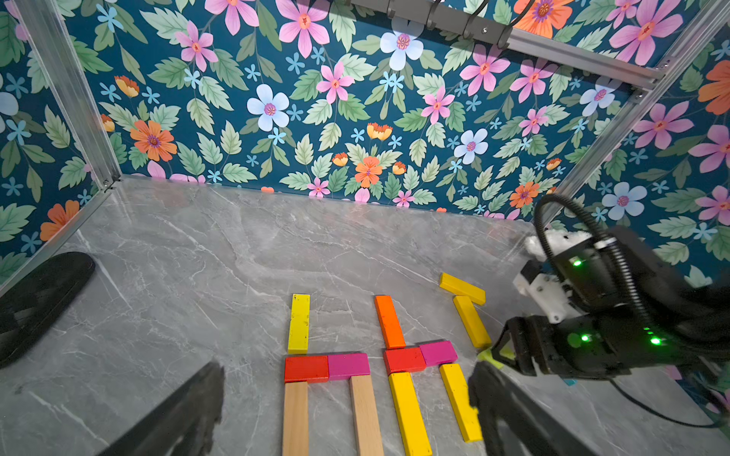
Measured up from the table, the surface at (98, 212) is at zero centimetres.
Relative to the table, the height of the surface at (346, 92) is twenty-four centimetres.
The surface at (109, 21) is twenty-seven centimetres above the table.
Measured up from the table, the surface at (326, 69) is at twenty-seven centimetres.
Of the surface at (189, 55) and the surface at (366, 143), the surface at (366, 143) is lower.
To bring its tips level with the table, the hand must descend twenty-nine centimetres.
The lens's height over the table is thirty-eight centimetres.
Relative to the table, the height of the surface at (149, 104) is fifteen centimetres.
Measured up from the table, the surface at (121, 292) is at zero centimetres.
